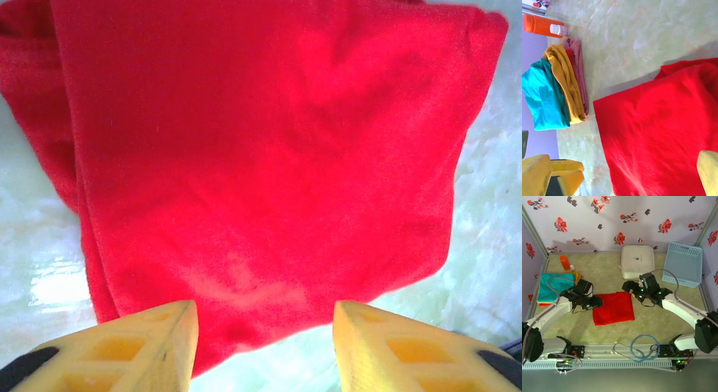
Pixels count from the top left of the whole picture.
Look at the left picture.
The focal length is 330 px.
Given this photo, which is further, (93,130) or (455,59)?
(455,59)

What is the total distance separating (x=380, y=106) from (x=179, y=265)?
146mm

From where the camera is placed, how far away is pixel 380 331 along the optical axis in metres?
0.07

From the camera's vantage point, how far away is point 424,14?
18.9 cm

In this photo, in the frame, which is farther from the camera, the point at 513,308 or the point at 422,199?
the point at 513,308

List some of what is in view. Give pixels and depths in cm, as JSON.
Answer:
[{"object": "red t-shirt", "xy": [261, 162], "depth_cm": 17.2}]

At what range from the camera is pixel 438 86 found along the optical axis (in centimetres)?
20.7

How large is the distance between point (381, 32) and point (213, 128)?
112 millimetres

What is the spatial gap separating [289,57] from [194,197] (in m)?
0.09

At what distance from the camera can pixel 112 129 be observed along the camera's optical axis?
0.457ft

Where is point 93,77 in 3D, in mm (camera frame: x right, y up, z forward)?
(-69, 49, 133)

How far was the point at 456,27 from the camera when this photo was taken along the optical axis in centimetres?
20.0

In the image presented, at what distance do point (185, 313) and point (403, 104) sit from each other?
180 mm

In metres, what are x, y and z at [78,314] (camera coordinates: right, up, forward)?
(-0.095, -0.061, 0.168)

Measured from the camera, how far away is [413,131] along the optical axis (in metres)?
0.21

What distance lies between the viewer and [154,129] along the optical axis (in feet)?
0.48

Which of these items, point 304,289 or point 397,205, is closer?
point 304,289

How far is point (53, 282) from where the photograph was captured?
159mm
